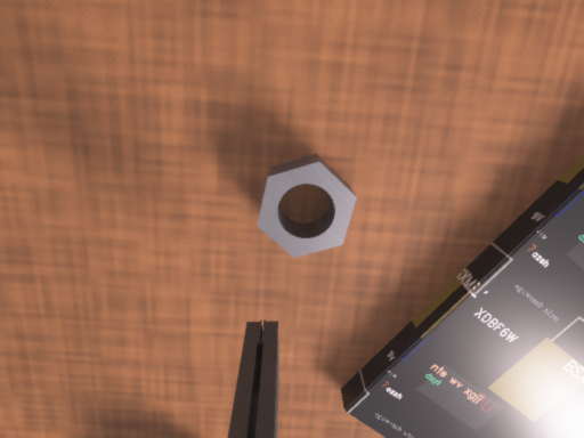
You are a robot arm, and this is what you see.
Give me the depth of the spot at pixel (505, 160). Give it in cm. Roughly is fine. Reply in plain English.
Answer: The depth is 18 centimetres.
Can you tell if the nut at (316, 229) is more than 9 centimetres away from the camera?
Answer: yes
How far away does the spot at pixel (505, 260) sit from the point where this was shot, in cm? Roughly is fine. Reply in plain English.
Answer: It's 18 centimetres away.
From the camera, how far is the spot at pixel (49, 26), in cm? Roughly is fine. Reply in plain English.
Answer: The camera is 17 centimetres from the spot at pixel (49, 26).
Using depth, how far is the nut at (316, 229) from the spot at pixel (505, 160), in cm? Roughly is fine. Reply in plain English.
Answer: About 9 centimetres apart.
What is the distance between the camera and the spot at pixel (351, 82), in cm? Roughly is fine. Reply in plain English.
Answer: That's 17 centimetres.
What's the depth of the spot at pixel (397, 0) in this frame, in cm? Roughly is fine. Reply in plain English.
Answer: The depth is 16 centimetres.
